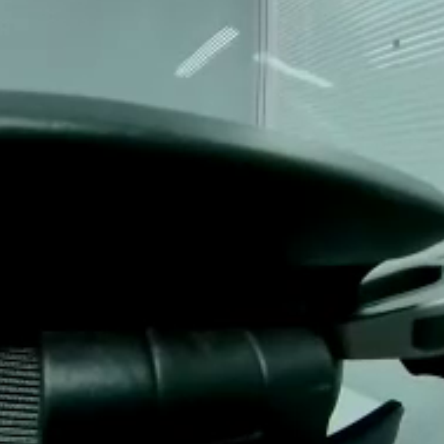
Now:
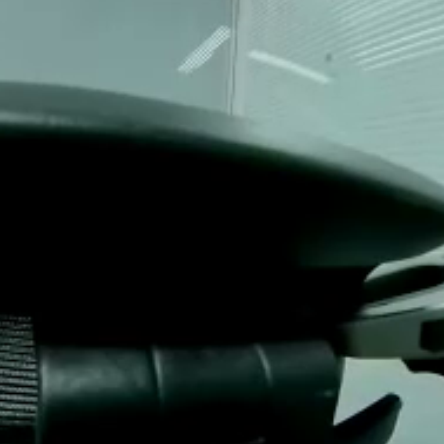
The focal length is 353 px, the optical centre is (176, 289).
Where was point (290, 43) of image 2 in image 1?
[333, 30]
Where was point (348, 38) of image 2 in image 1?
[412, 22]
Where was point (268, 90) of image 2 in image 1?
[309, 83]
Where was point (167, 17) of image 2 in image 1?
[187, 3]
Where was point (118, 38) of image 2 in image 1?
[133, 24]
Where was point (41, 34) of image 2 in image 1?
[43, 15]
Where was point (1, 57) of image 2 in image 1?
out of view
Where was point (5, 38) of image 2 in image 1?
[1, 20]
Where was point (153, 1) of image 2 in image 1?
out of view
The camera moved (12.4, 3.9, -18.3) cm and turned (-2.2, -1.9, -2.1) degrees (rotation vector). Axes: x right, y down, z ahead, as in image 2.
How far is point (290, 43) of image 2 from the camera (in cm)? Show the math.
Match in image 1: (333, 30)
Lens distortion: too large to triangulate
Estimated depth: about 90.9 cm
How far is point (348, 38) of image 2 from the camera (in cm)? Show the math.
Match in image 1: (412, 22)
Lens distortion: too large to triangulate
Estimated depth: about 72.0 cm
